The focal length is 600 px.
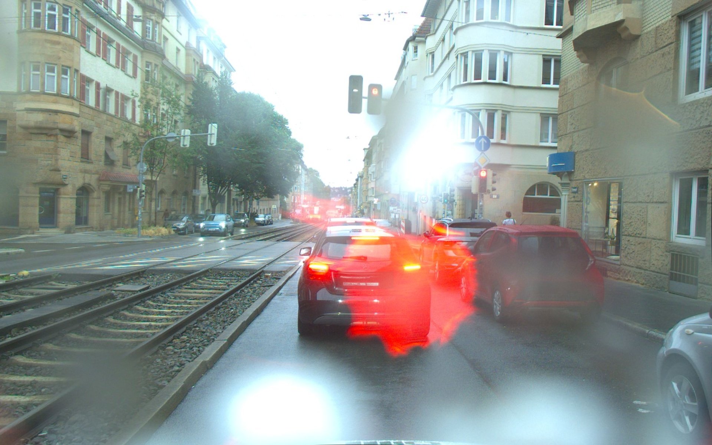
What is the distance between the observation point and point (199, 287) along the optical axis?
550 inches

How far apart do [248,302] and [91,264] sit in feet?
26.5

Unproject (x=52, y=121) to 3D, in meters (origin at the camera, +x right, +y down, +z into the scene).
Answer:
(-17.26, -5.16, 33.42)

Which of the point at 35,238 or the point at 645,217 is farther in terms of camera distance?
the point at 35,238

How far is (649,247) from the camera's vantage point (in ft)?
44.5

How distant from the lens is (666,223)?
12884 millimetres

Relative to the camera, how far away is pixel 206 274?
16145 millimetres

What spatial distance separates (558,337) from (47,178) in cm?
3299

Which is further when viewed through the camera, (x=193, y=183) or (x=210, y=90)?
(x=193, y=183)

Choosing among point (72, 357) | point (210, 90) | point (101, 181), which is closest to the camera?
point (72, 357)

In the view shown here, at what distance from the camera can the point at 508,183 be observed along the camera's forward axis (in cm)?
3446

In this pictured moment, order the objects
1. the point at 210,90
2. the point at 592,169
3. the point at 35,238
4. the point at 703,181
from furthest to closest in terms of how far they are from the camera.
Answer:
the point at 210,90, the point at 35,238, the point at 592,169, the point at 703,181

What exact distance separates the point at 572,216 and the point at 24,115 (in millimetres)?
29811

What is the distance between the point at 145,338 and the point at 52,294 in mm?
5178

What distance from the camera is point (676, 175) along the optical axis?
12.8 m

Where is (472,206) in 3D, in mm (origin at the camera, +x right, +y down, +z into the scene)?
(7215, -762, 39148)

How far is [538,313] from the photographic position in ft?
30.0

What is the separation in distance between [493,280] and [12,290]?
944 cm

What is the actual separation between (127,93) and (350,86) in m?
28.1

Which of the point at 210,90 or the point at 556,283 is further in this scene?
the point at 210,90

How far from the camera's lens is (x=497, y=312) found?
31.3 ft

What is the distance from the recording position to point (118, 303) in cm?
986

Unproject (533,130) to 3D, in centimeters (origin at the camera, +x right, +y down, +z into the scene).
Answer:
(991, -485, 3456)
